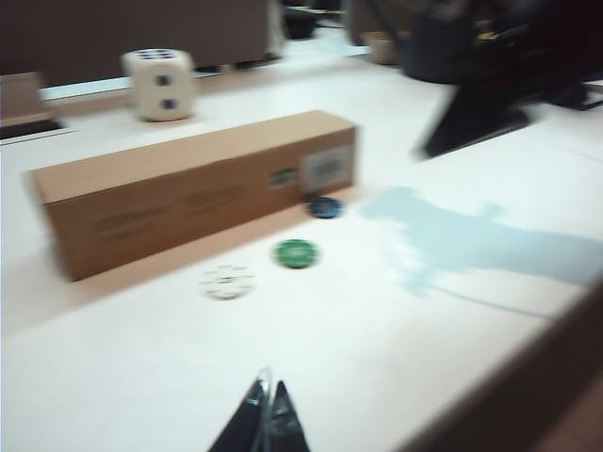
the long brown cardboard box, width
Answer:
3.4 in.
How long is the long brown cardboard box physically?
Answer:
11.0 in.
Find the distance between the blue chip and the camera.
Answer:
16.5 in.
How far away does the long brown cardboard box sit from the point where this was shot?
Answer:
12.5 in.
